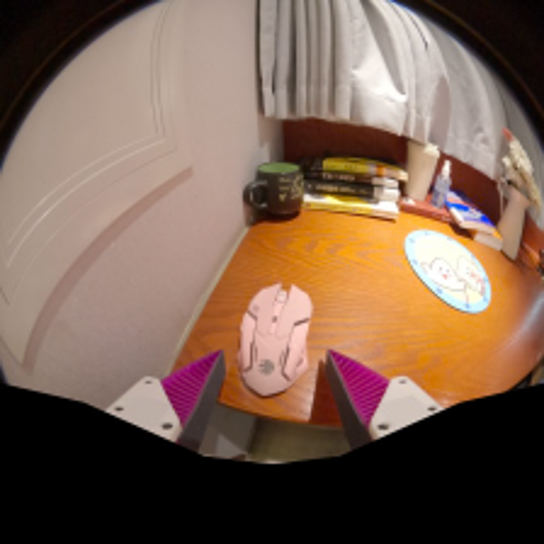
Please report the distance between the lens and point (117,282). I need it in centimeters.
12.8cm, roughly.

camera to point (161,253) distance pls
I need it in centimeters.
The depth is 17.8cm.

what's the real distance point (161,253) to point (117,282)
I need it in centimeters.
About 5.7cm, straight-line.

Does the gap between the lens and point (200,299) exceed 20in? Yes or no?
no

